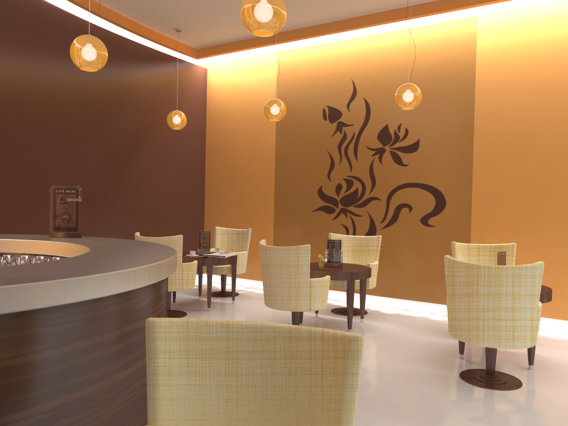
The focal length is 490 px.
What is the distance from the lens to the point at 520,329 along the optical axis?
3698 millimetres

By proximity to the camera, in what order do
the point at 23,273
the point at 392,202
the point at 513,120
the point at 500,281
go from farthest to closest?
the point at 392,202
the point at 513,120
the point at 500,281
the point at 23,273

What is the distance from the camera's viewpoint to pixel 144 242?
3.61 meters

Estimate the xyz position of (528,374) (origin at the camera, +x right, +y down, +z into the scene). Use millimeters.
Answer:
(2092, 1376, 4201)

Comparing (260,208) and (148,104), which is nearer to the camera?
(148,104)

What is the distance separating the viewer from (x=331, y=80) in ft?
24.6

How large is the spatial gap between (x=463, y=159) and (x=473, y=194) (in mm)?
474

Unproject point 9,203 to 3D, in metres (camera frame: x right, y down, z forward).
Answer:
(-3.09, -0.11, 5.53)

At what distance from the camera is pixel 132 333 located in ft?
7.72

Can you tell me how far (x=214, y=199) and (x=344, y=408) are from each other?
24.5ft

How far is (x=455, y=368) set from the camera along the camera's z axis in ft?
14.1

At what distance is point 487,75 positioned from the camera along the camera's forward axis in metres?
6.27

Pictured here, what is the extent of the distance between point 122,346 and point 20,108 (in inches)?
176

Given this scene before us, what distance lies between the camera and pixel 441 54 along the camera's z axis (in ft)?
21.6

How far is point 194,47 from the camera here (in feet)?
27.2

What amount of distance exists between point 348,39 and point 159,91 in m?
3.07

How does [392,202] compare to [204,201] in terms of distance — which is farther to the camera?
[204,201]

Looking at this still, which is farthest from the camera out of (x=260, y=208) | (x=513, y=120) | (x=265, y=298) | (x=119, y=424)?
(x=260, y=208)

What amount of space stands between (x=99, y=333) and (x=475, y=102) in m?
5.69

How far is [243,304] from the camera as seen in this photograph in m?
6.81

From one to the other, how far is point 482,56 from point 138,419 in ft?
19.4

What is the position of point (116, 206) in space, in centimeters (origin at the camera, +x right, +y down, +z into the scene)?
(-245, -9, 719)

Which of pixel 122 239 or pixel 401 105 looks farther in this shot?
pixel 401 105
